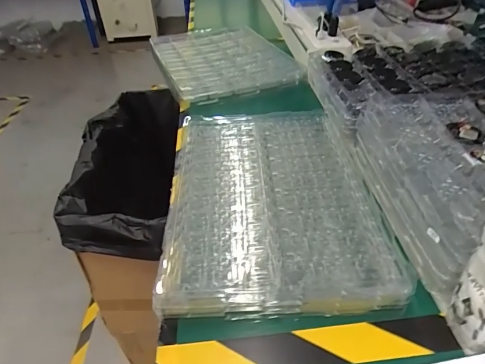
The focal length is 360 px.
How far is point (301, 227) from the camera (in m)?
0.481
